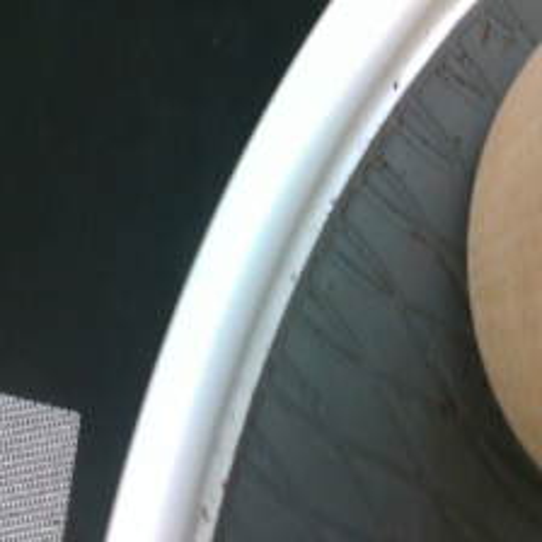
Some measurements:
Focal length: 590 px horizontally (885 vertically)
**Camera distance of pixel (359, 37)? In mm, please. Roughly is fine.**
108 millimetres

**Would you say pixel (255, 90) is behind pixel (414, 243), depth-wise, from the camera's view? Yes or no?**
yes

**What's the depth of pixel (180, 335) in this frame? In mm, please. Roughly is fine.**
105 millimetres

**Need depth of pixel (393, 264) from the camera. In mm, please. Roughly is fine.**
110 millimetres

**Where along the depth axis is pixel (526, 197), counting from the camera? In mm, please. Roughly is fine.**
78 millimetres

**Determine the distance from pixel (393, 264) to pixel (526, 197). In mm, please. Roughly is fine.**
34 millimetres

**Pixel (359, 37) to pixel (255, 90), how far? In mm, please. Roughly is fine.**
194 millimetres

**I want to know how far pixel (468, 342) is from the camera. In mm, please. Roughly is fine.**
109 millimetres

